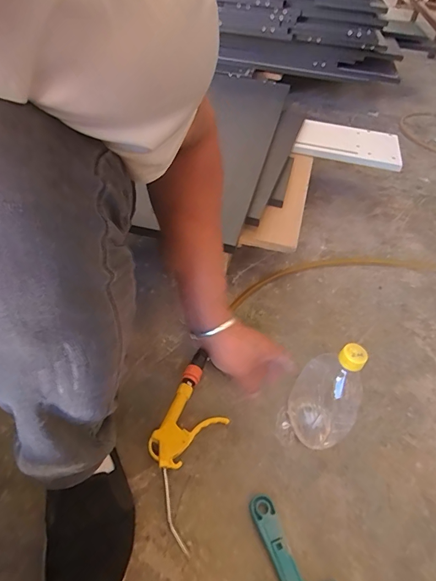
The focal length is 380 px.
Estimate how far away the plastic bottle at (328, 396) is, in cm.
52.3
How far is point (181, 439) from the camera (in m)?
0.538
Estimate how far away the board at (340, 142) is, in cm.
101.3
